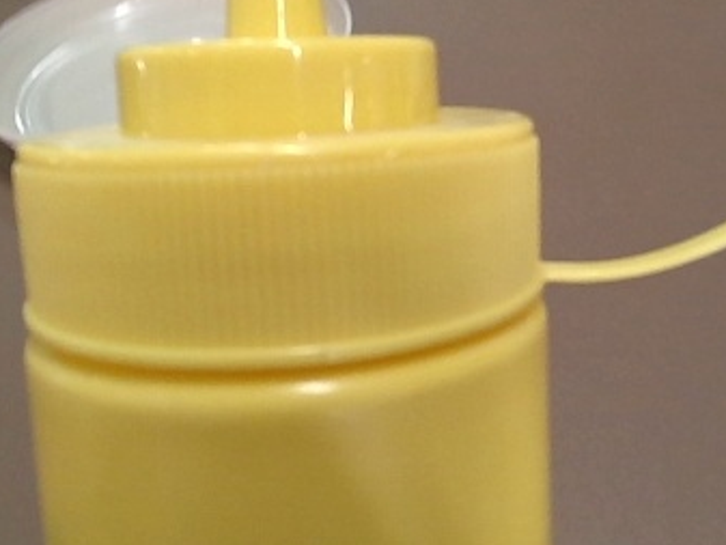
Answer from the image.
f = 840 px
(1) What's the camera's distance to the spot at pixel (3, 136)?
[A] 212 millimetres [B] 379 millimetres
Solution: B
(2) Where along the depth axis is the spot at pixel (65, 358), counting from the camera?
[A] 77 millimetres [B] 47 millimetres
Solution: A
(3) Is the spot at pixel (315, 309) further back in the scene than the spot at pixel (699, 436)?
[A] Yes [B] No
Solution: B
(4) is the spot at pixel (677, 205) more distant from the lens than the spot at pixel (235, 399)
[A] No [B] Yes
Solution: B
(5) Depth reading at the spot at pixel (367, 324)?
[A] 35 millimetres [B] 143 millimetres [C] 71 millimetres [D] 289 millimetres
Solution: C
